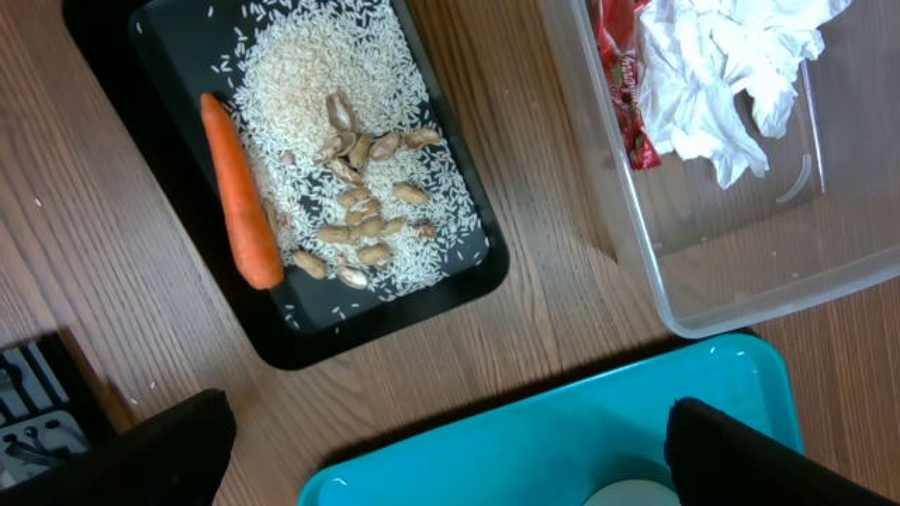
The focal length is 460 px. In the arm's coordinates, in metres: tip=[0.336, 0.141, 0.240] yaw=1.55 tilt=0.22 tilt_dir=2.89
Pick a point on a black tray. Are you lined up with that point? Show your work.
Black tray: at (161, 114)
Spot straight below the gripper: (433, 221)
Offset right in the picture ≈ -0.183 m
Offset up in the picture ≈ 0.071 m
Picture right, in the arm's axes = (cos(yaw), sin(yaw)) = (cos(1.55), sin(1.55)) = (0.021, 1.000)
Picture up, in the arm's axes = (-sin(yaw), cos(yaw)) = (-1.000, 0.021)
Move = offset right × picture right + offset up × picture up = -0.183 × (0.021, 1.000) + 0.071 × (-1.000, 0.021) = (-0.075, -0.182) m
Goal = tip + move = (0.336, 0.141) + (-0.075, -0.182) = (0.261, -0.041) m
Length of the move = √((-0.075)² + (-0.182)²) = 0.197 m
Lined up (within 0.02 m)? 0.197 ≥ 0.02, so no
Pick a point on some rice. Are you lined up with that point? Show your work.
Rice: at (329, 48)
Spot straight below the gripper: (433, 221)
Offset right in the picture ≈ -0.068 m
Offset up in the picture ≈ 0.115 m
Picture right, in the arm's axes = (cos(yaw), sin(yaw)) = (cos(1.55), sin(1.55)) = (0.021, 1.000)
Picture up, in the arm's axes = (-sin(yaw), cos(yaw)) = (-1.000, 0.021)
Move = offset right × picture right + offset up × picture up = -0.068 × (0.021, 1.000) + 0.115 × (-1.000, 0.021) = (-0.116, -0.066) m
Goal = tip + move = (0.336, 0.141) + (-0.116, -0.066) = (0.220, 0.075) m
Length of the move = √((-0.116)² + (-0.066)²) = 0.133 m
Lined up (within 0.02 m)? 0.133 ≥ 0.02, so no
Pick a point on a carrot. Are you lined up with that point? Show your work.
Carrot: at (255, 246)
Spot straight below the gripper: (433, 221)
Offset right in the picture ≈ -0.121 m
Offset up in the picture ≈ -0.015 m
Picture right, in the arm's axes = (cos(yaw), sin(yaw)) = (cos(1.55), sin(1.55)) = (0.021, 1.000)
Picture up, in the arm's axes = (-sin(yaw), cos(yaw)) = (-1.000, 0.021)
Move = offset right × picture right + offset up × picture up = -0.121 × (0.021, 1.000) + (-0.015) × (-1.000, 0.021) = (0.012, -0.121) m
Goal = tip + move = (0.336, 0.141) + (0.012, -0.121) = (0.348, 0.020) m
Length of the move = √(0.012² + (-0.121)²) = 0.122 m
Lined up (within 0.02 m)? 0.122 ≥ 0.02, so no
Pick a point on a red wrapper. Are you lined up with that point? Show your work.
Red wrapper: at (620, 62)
Spot straight below the gripper: (433, 221)
Offset right in the picture ≈ 0.111 m
Offset up in the picture ≈ 0.103 m
Picture right, in the arm's axes = (cos(yaw), sin(yaw)) = (cos(1.55), sin(1.55)) = (0.021, 1.000)
Picture up, in the arm's axes = (-sin(yaw), cos(yaw)) = (-1.000, 0.021)
Move = offset right × picture right + offset up × picture up = 0.111 × (0.021, 1.000) + 0.103 × (-1.000, 0.021) = (-0.101, 0.113) m
Goal = tip + move = (0.336, 0.141) + (-0.101, 0.113) = (0.235, 0.254) m
Length of the move = √((-0.101)² + 0.113²) = 0.152 m
Lined up (within 0.02 m)? 0.152 ≥ 0.02, so no
